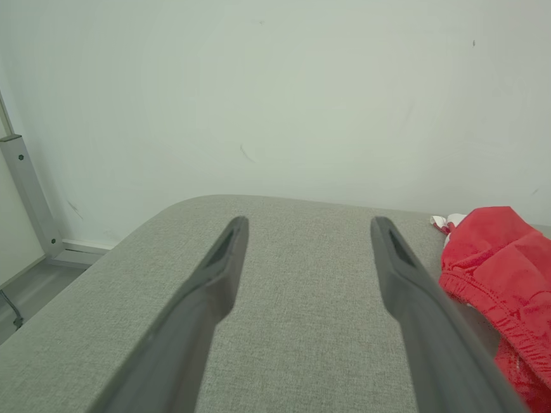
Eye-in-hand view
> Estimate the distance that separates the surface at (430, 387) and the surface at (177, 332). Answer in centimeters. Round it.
It comes to 6 centimeters.
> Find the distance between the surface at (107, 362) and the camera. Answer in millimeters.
That's 232 millimeters.
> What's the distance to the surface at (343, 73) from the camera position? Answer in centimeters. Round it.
It's 52 centimeters away.
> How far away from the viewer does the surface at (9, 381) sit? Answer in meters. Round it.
It's 0.23 meters away.
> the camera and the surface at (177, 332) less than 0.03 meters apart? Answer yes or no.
No.
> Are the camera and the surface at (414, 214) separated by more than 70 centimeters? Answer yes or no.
No.
